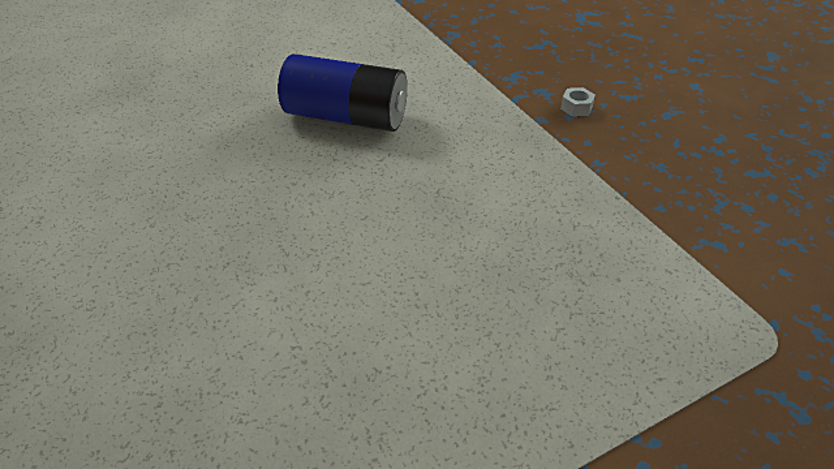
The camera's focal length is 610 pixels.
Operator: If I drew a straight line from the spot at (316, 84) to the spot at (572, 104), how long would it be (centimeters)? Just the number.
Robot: 11.2
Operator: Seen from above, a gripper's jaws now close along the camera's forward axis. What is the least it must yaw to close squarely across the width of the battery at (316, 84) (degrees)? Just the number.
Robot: 17
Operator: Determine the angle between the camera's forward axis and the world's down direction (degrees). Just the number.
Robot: 45
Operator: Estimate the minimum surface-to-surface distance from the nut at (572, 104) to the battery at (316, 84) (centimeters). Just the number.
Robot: 6.9
